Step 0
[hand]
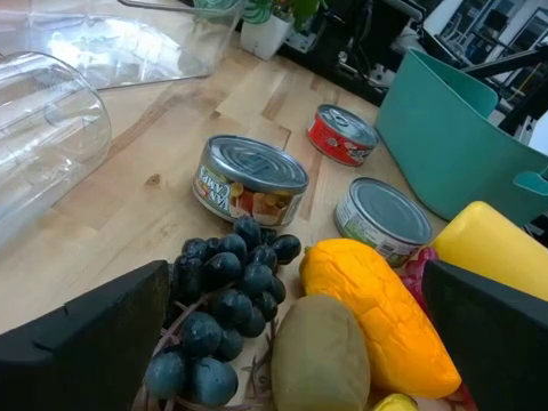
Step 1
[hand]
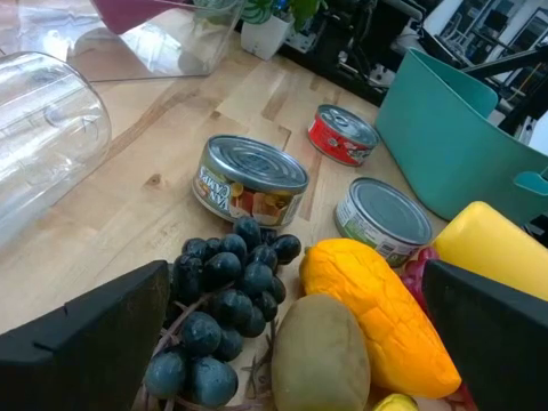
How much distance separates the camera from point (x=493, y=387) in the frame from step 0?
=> 81 mm
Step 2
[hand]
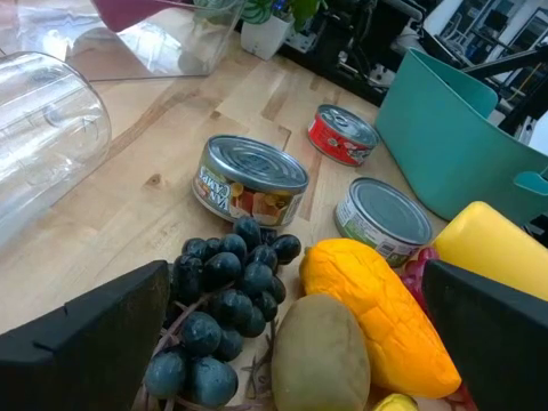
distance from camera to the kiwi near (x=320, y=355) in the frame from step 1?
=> 173 mm
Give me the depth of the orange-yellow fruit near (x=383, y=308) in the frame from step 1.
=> 211 mm
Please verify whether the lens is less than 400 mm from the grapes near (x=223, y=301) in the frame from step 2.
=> Yes
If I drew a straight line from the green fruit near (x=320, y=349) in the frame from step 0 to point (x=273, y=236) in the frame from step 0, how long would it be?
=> 95 mm
